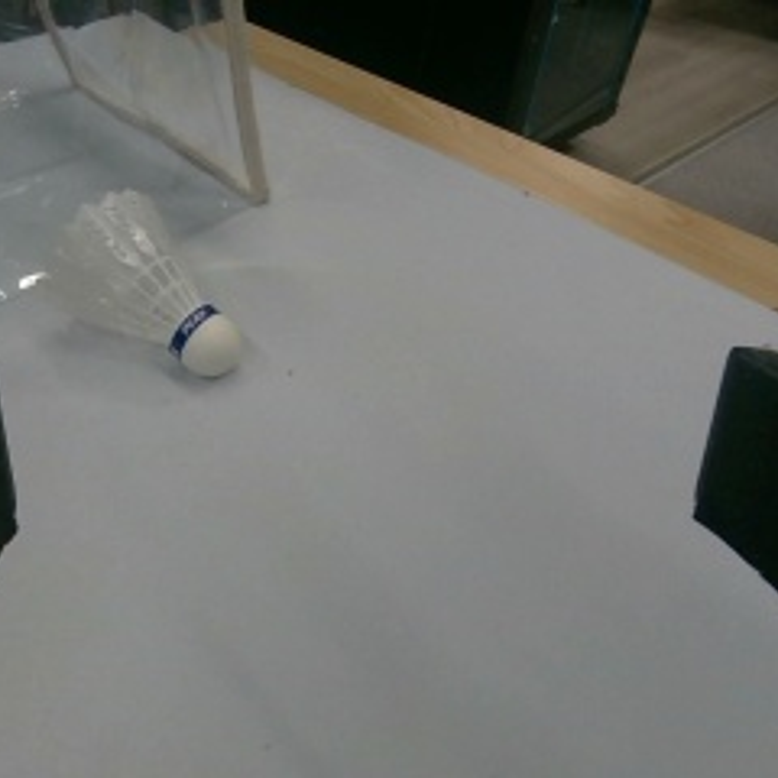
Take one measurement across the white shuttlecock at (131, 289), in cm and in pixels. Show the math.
Real size ≈ 7.5 cm
Opposite edges: (78, 212), (189, 372)
Size in pixels = √((189 - 78)² + (372 - 212)²) = 195 px
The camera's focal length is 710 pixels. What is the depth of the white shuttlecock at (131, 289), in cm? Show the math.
Distance from the camera = focal length · real size / size in pixels = 710 · 7.5 / 195 = 27.3 cm
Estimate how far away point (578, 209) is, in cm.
43.0
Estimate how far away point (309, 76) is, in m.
0.569
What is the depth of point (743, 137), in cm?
201.4
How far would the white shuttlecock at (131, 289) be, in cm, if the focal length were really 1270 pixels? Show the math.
Distance from the camera = focal length · real size / size in pixels = 1270 · 7.5 / 195 = 48.8 cm
